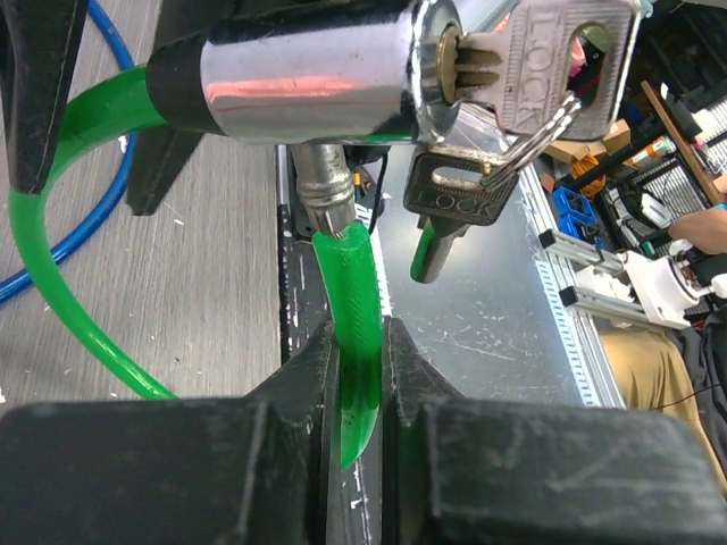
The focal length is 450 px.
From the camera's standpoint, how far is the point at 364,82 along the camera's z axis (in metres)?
0.07

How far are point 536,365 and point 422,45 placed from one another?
616mm

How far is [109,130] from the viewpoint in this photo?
0.11 metres

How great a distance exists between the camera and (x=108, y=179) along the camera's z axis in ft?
1.24

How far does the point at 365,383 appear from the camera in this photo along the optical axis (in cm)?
11.9

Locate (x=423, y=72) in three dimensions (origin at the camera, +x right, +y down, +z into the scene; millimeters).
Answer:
(9, -31, 67)

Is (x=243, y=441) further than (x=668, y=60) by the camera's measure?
No

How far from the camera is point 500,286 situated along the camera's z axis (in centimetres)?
65.2

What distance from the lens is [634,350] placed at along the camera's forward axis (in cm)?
85.0

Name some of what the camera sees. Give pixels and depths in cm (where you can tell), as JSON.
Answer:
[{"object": "green cable", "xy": [352, 295]}, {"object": "silver key", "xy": [557, 68], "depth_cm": 7.3}, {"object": "chrome cylinder", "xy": [307, 85], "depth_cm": 7.1}]

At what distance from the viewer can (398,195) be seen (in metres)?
0.61

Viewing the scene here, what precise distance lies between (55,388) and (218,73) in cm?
29.8

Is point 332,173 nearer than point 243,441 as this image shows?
No

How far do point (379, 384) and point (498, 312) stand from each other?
0.53 m

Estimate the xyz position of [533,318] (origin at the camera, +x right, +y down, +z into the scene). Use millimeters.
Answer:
(254, 66, 667)

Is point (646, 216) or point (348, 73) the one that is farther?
point (646, 216)

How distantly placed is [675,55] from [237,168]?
4.51 m

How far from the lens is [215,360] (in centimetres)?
36.1
